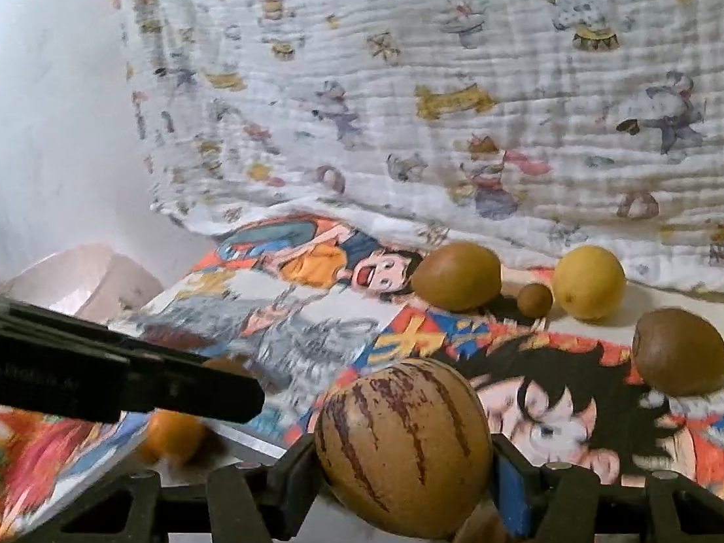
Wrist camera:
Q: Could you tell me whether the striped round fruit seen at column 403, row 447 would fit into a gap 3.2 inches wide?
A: Yes.
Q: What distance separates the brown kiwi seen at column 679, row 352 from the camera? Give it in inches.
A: 10.3 inches.
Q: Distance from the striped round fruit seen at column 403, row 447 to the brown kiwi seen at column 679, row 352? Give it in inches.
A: 8.7 inches.
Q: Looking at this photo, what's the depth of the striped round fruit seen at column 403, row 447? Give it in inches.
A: 4.5 inches.
